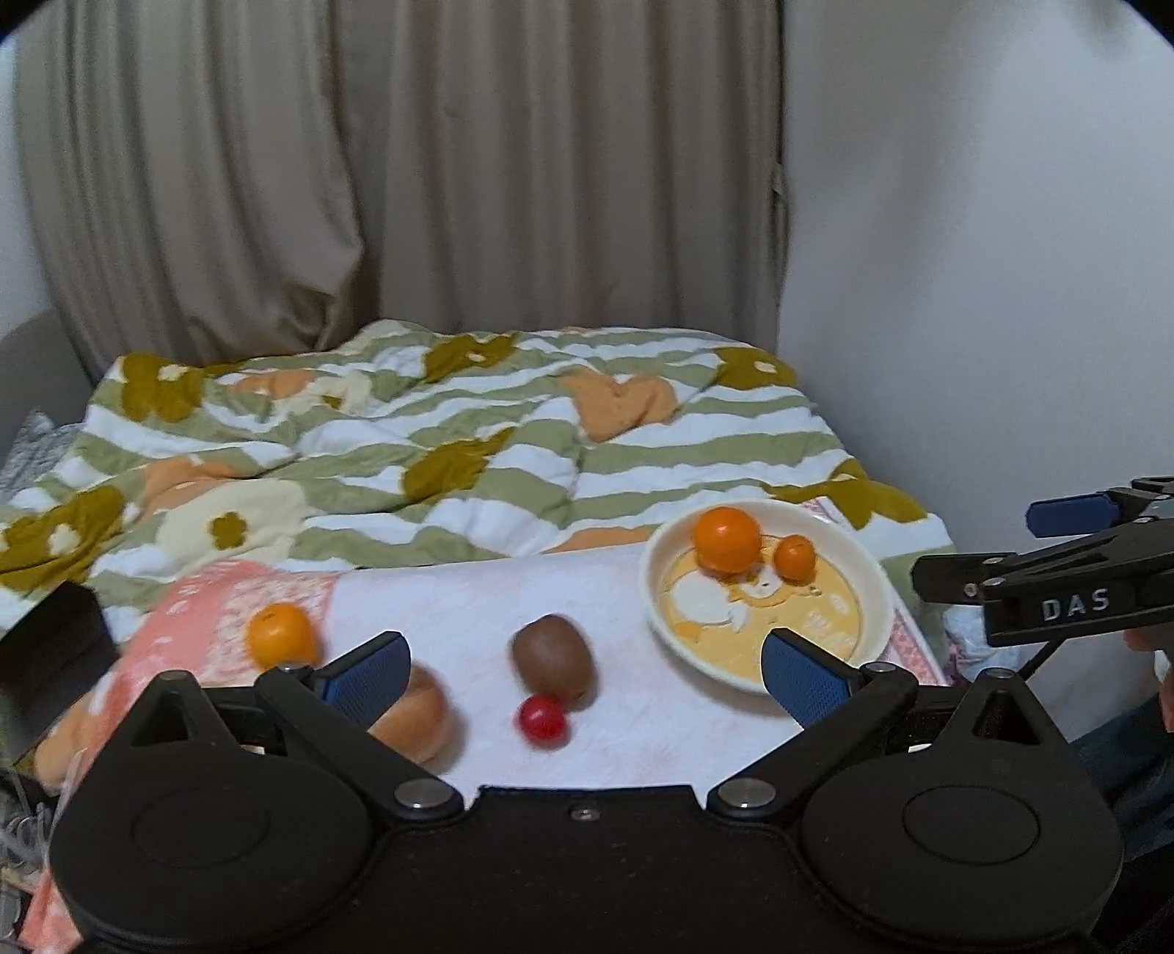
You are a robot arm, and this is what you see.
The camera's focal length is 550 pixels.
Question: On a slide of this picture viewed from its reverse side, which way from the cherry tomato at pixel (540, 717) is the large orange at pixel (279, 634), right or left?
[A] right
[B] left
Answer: A

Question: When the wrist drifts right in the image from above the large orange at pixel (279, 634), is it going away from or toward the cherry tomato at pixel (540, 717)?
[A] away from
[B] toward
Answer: B

